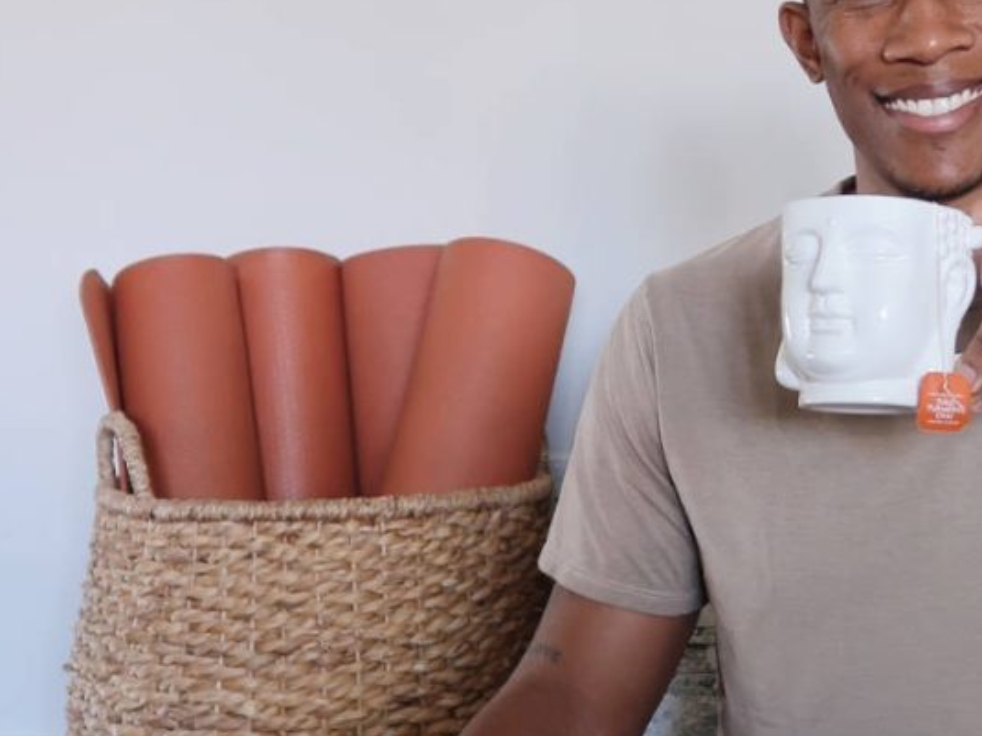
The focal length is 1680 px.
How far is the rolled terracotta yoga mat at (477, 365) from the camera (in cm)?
190.8
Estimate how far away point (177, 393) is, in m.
1.957
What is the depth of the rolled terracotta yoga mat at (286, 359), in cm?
199.0
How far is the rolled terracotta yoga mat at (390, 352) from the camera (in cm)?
202.0
